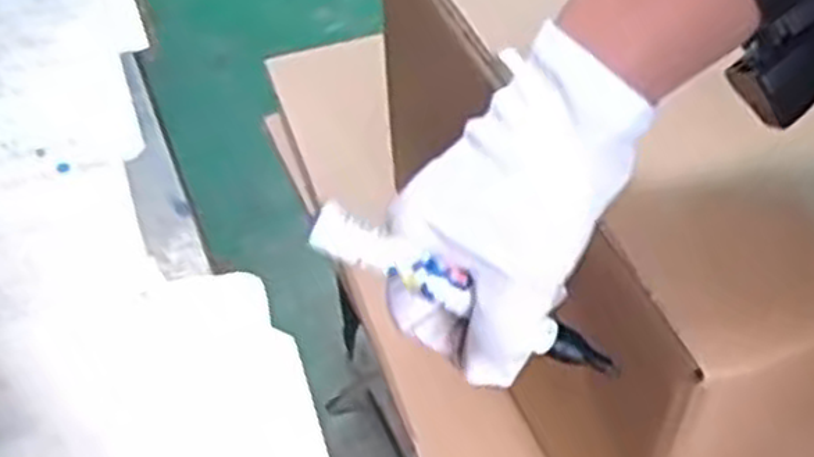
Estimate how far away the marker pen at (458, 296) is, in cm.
36.5
